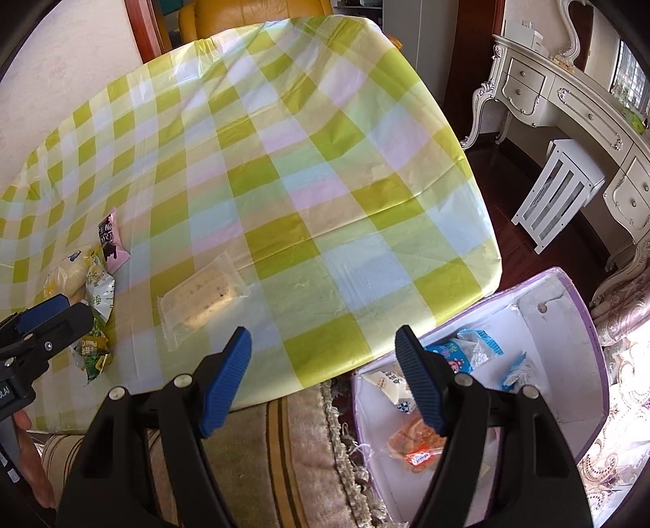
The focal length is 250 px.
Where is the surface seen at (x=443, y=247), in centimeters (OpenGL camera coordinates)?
(10.9, 1.8, -20.9)

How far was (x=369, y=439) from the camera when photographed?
24.1cm

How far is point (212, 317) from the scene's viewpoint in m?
0.190

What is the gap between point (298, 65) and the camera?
0.298 meters

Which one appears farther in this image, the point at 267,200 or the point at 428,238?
the point at 267,200

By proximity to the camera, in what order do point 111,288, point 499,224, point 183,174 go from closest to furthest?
point 111,288
point 183,174
point 499,224

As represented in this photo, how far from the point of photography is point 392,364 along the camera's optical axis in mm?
287

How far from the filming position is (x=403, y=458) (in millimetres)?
189

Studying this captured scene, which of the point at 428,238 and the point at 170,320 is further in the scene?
the point at 428,238

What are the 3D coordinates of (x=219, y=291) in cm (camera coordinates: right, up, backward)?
(-8.2, -1.9, -18.6)

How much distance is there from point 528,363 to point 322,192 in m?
0.359

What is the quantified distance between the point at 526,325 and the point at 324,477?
14.34 inches

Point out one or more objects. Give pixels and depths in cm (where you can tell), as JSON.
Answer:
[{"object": "white dresser", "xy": [569, 101]}, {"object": "striped rug", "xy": [284, 454], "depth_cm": 12.8}]

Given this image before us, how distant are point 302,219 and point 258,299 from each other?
8.6 cm

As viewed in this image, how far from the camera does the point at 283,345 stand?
177mm

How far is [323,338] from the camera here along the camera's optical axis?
7.03 inches

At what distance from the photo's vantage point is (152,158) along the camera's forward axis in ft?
1.066
